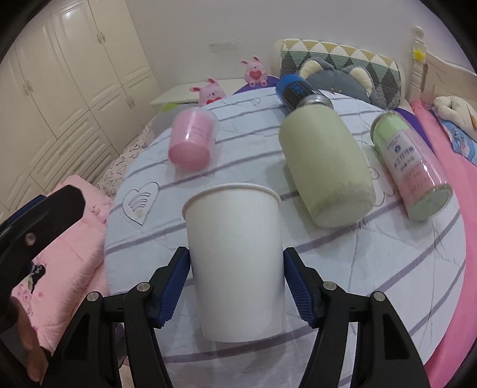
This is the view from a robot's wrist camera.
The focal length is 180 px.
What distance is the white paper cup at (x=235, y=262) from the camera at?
About 92 mm
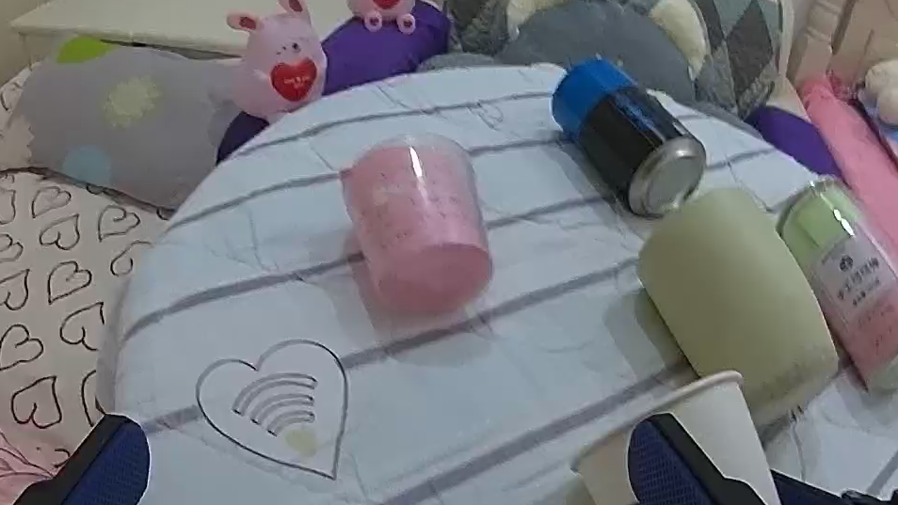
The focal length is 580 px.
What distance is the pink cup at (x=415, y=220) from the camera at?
About 252 mm
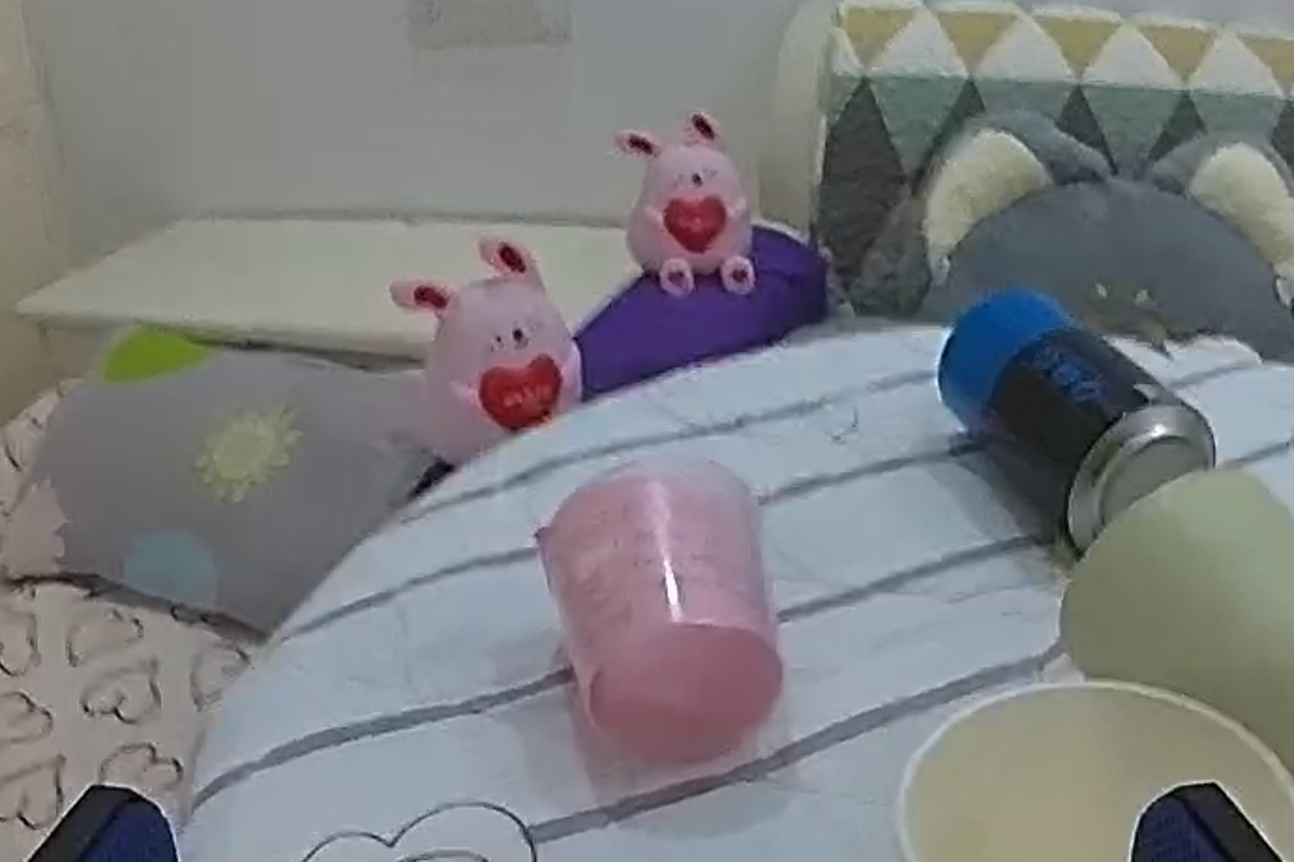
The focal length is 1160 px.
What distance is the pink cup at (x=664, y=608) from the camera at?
About 301 mm
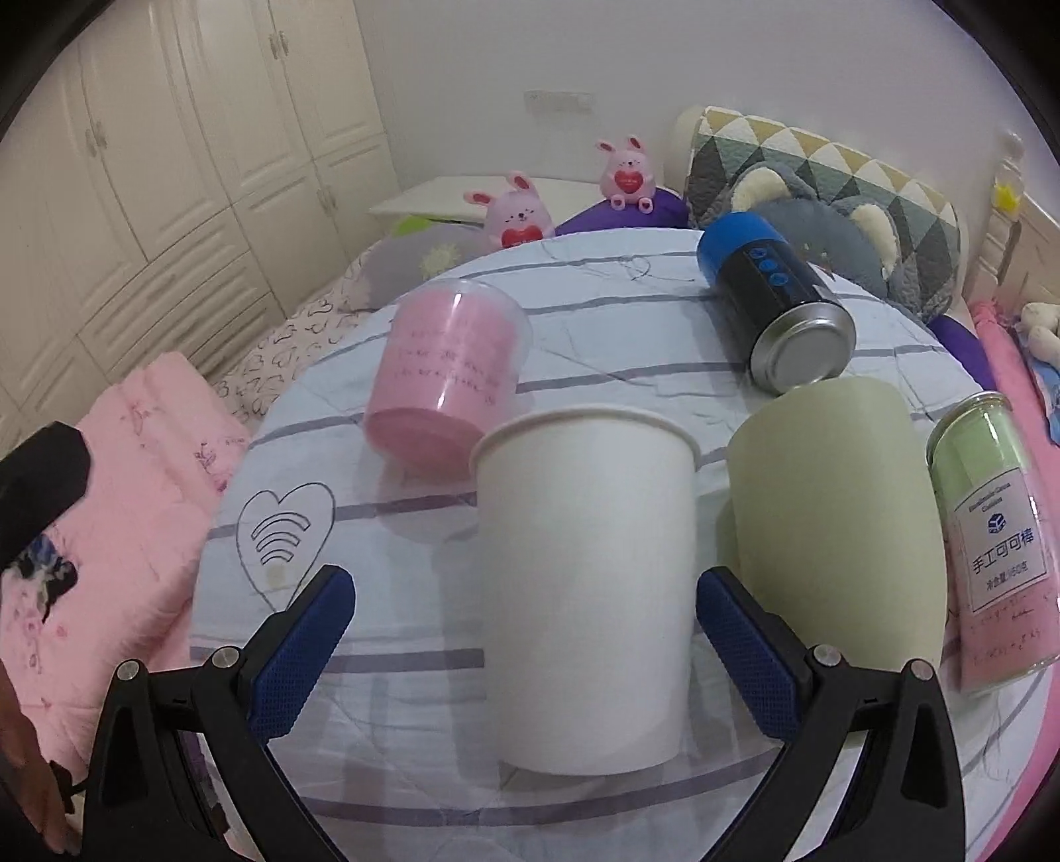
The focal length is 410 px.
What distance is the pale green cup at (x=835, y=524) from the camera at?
About 81 mm
